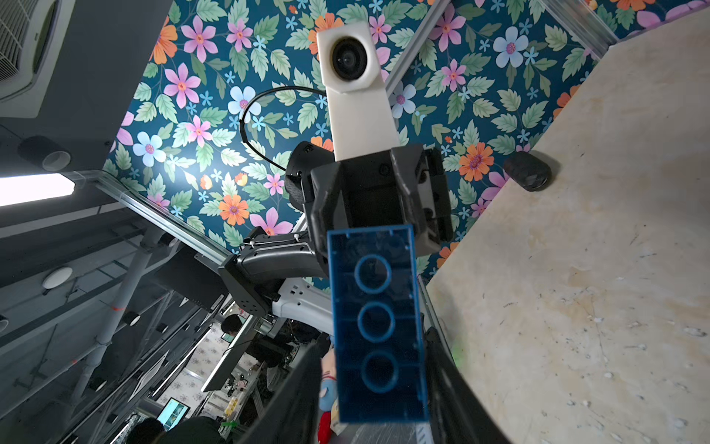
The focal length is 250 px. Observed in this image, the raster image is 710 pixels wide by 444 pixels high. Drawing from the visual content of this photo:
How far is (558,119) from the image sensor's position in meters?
0.607

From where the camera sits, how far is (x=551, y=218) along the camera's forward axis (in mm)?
456

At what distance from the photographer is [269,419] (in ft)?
0.199

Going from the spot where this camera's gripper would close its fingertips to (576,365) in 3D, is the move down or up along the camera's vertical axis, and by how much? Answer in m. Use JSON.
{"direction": "down", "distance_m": 0.117}

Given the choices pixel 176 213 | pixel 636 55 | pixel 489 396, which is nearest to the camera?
pixel 489 396

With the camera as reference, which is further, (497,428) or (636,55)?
(636,55)

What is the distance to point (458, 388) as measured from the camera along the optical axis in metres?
0.071

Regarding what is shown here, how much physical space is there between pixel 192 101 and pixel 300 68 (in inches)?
12.08

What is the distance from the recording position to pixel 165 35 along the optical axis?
2.087 feet

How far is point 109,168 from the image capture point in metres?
0.717

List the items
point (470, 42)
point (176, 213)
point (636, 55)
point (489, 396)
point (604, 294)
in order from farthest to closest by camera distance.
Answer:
point (176, 213) > point (470, 42) > point (636, 55) > point (489, 396) > point (604, 294)

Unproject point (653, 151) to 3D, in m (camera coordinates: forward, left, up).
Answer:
(0.360, -0.416, 0.087)

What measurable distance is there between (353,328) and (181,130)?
2.713 feet

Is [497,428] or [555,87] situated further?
[555,87]

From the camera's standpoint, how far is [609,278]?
319 mm

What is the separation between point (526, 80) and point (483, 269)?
1.584 feet

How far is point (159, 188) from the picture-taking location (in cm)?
72.6

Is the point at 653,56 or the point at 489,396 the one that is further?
the point at 653,56

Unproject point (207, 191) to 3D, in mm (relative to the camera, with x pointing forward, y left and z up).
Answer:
(726, 466, 68)

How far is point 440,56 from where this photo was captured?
644mm

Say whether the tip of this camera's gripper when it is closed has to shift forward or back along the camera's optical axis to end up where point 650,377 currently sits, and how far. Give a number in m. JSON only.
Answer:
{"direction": "forward", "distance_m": 0.146}

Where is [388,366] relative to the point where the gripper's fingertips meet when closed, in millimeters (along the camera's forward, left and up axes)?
(-5, -7, 0)

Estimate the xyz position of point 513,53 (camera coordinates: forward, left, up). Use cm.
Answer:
(63.9, -37.8, 39.0)

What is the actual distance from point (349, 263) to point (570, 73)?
84.3 cm

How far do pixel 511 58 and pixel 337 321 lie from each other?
0.790 m

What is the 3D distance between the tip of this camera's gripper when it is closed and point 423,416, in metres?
0.025
